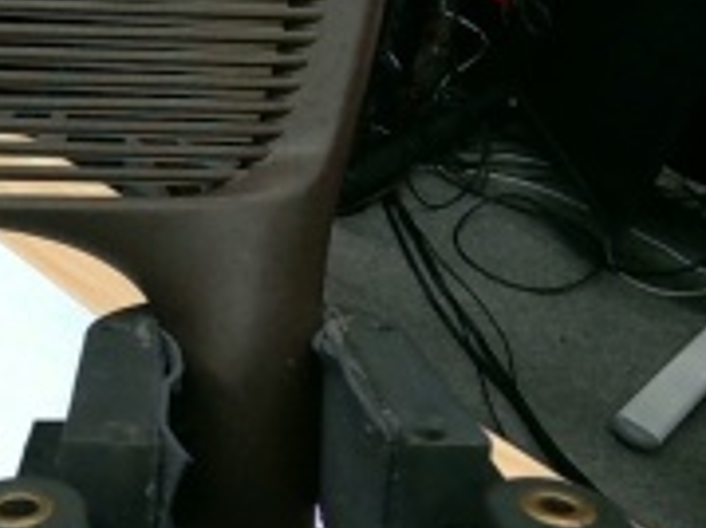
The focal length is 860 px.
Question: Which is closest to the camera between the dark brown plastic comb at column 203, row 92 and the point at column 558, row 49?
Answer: dark brown plastic comb at column 203, row 92

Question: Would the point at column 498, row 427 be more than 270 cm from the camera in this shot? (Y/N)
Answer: N

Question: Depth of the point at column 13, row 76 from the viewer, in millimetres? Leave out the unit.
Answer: 91

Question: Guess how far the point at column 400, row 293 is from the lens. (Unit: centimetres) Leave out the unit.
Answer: 155.0

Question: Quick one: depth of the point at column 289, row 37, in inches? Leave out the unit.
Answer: 3.9

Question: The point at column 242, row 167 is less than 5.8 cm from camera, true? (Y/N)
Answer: N

